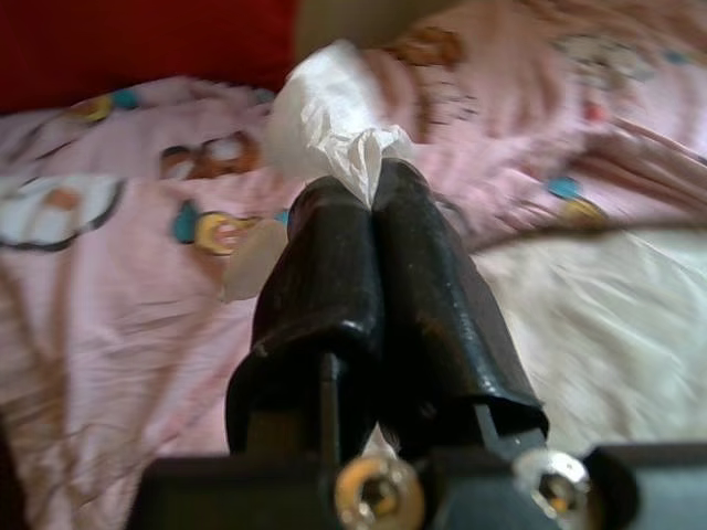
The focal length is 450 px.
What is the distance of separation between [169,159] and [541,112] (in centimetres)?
52.2

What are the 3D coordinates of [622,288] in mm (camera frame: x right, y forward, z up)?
(293, 473, -30)

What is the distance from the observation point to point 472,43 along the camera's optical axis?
0.815m

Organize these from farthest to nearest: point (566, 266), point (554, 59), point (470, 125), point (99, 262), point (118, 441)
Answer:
1. point (554, 59)
2. point (470, 125)
3. point (566, 266)
4. point (99, 262)
5. point (118, 441)

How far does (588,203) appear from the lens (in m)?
0.513

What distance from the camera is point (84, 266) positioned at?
0.394m

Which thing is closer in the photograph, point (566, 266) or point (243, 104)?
point (566, 266)

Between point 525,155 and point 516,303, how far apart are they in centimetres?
18.6

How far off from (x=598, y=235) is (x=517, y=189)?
120 millimetres

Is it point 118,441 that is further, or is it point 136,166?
point 136,166

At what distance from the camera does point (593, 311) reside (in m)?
0.454

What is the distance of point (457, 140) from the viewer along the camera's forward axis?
585mm

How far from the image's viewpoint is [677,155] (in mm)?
517

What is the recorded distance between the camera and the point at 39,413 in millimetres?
361

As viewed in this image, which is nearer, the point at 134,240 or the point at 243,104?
the point at 134,240

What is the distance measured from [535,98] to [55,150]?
656 millimetres

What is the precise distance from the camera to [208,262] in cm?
41.6

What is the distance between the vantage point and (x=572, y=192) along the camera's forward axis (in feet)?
1.707

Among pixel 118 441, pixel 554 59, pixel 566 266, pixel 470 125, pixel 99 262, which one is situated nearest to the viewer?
pixel 118 441

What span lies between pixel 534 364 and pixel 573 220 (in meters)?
0.195

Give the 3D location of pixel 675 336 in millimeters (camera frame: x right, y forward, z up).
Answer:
(324, 437, -75)

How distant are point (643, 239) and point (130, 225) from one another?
1.872 ft

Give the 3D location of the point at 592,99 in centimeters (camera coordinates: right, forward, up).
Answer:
(37.4, 68.0, 25.0)
